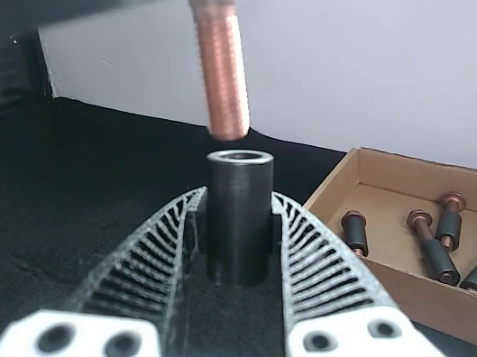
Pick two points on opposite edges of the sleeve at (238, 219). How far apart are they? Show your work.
Real span ≈ 2.1 cm
Edges: (205, 219), (273, 219)
Span in the image = 273 - 205 = 68 px
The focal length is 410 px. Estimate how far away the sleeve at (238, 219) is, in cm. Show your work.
Depth = focal length · real span / span in the image = 410 · 2.1 / 68 = 12.7 cm
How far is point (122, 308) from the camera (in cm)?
8.8
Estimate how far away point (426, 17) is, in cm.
40.2
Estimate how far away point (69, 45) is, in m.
0.68
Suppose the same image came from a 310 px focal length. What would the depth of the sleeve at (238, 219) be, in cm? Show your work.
Depth = focal length · real span / span in the image = 310 · 2.1 / 68 = 9.6 cm
